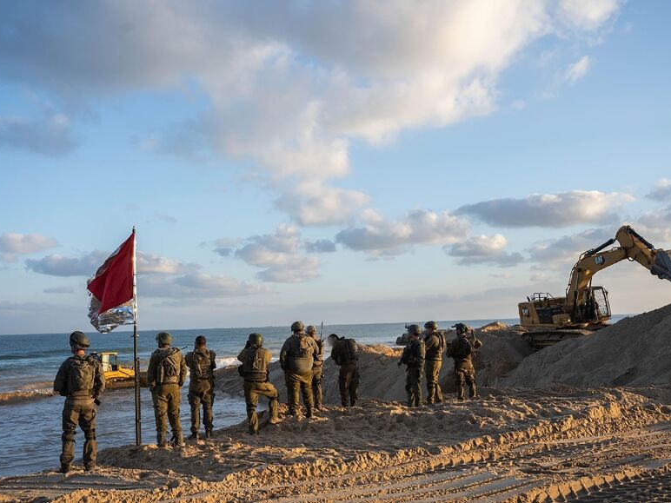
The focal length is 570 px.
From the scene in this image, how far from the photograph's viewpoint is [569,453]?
26.4 feet

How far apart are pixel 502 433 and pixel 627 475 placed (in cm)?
238

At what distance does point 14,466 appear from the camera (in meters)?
11.2

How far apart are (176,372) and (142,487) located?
241cm

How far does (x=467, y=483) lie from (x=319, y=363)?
221 inches

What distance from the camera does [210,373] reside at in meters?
9.99

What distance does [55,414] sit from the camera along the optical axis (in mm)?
19518

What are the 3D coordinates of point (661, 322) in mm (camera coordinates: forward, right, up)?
(18367, 10665, -2341)

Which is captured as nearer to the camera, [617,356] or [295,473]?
[295,473]

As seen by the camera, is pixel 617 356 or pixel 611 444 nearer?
pixel 611 444

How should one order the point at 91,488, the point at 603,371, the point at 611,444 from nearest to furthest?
the point at 91,488
the point at 611,444
the point at 603,371

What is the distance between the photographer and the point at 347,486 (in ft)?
22.1

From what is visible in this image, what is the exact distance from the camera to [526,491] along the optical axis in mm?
6387

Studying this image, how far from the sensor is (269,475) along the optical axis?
708 cm

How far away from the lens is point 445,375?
19.1m

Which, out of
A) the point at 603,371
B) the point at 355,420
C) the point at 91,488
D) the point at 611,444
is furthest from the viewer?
the point at 603,371

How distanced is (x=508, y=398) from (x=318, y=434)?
15.5 feet

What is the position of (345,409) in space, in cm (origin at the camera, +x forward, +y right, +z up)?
(1141, 20, -317)

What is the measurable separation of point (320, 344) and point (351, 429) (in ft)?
7.62

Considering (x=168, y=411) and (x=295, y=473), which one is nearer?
(x=295, y=473)

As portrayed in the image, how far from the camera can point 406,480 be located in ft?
22.7

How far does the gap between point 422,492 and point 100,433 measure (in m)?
11.0

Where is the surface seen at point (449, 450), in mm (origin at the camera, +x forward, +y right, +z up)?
(8183, 1653, -2878)
